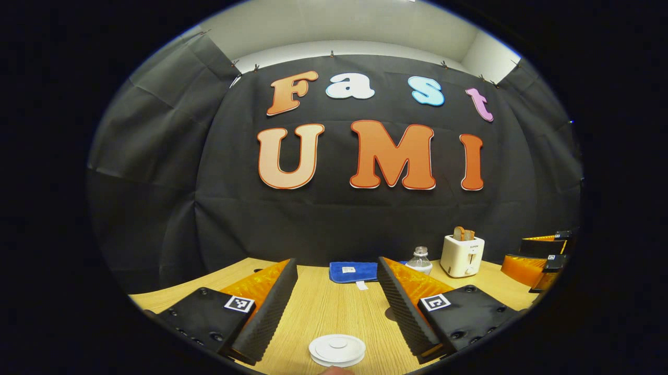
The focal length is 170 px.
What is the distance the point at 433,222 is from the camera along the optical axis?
24.64 inches

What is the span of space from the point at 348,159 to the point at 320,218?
0.974 feet

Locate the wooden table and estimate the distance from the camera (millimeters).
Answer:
(334, 307), 361 millimeters

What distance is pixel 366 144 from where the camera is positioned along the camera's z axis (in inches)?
25.79

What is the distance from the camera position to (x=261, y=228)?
0.691m

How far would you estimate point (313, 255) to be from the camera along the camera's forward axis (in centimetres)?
68.1

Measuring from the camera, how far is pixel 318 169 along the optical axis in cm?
67.8

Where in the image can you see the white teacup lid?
(337,349)

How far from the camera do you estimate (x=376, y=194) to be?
0.652 metres

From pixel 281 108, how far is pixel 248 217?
62.9cm

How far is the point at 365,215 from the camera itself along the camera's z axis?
65.8 cm

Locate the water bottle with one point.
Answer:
(419, 260)

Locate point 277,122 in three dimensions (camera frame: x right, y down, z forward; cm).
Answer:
(-27.6, -37.7, 71.2)

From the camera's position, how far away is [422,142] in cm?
62.3

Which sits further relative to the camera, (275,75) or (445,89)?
(275,75)

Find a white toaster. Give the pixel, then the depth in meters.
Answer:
[462, 254], 0.404 meters

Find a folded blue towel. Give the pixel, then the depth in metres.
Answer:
(348, 271), 0.589 metres

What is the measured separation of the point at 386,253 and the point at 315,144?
24.04 inches

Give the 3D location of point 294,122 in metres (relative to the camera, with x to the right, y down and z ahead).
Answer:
(-0.188, -0.363, 0.701)

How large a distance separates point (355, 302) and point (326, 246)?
1.050 feet
